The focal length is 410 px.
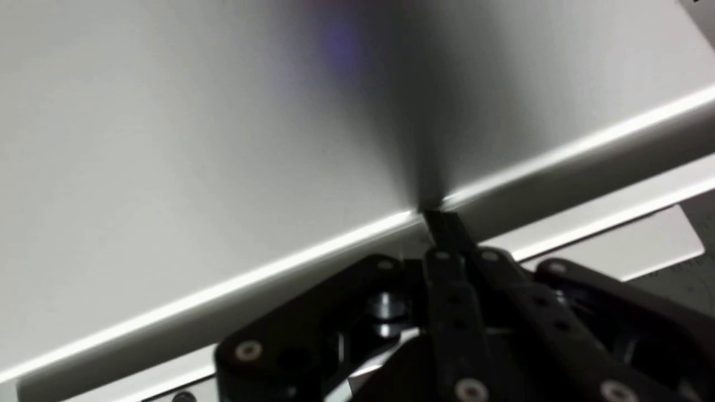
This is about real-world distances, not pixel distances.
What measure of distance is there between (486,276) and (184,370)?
0.474ft

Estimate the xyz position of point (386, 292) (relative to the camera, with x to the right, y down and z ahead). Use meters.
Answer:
(0.008, 0.025, 0.115)

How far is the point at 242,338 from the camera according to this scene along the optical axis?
8.9 centimetres

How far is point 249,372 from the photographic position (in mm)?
80

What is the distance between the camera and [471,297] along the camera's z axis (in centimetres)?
9.8

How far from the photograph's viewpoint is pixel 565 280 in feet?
0.37

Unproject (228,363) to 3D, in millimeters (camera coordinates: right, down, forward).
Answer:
(-26, 32, 81)

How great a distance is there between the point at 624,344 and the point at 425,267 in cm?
5.3

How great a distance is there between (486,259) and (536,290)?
2.4 cm

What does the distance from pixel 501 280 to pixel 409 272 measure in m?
0.03

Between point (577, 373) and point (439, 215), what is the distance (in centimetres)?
9.0

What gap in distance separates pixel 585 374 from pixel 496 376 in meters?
0.02

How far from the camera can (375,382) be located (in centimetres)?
8.2

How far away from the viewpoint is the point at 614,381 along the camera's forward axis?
7.1 centimetres

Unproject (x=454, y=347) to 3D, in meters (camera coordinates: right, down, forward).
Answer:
(0.018, 0.028, 0.079)

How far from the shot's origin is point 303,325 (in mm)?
93

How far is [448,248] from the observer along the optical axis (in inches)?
5.21

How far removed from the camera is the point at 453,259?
4.91 inches
